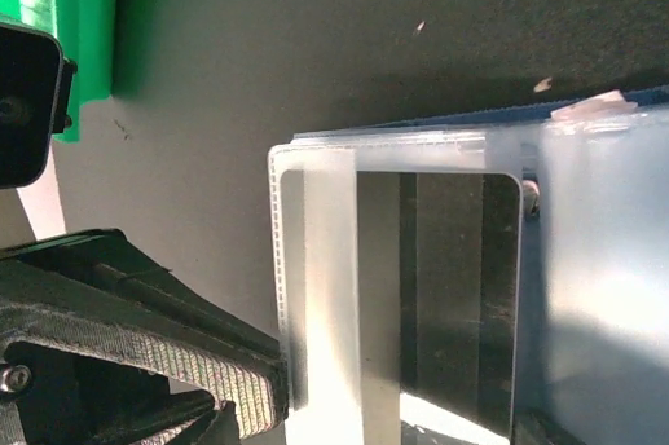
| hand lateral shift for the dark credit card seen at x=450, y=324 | right 0.5 inches |
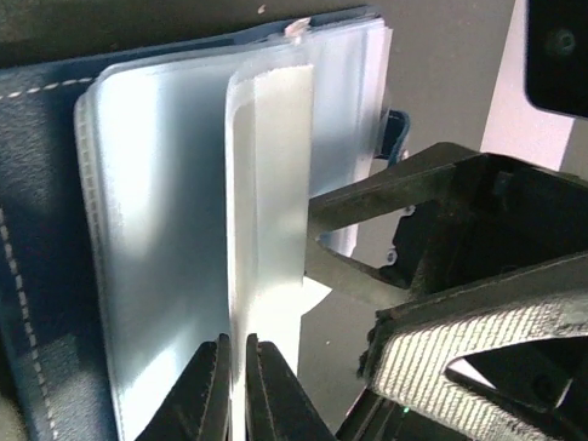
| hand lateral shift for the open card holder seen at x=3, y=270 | left 1.5 inches |
